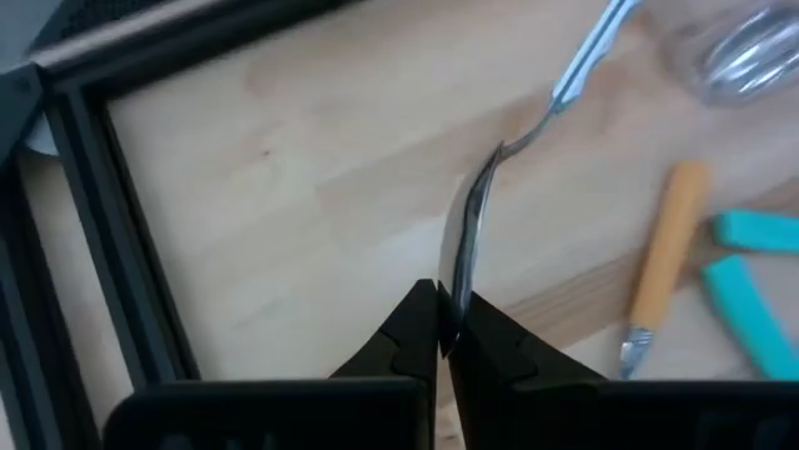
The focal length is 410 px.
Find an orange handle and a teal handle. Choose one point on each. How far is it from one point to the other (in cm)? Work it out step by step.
Orange handle: pixel (681, 206), depth ≈ 21.7 cm
Teal handle: pixel (739, 301), depth ≈ 19.8 cm
Difference across the image ≈ 5.1 cm
Depth difference = 21.7 - 19.8 = 1.9 cm
Total distance = √(difference across the image² + depth difference²) = √(5.1² + 1.9²) = 5.4 cm
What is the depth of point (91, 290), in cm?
20.6
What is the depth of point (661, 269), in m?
0.211
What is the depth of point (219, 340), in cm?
20.5
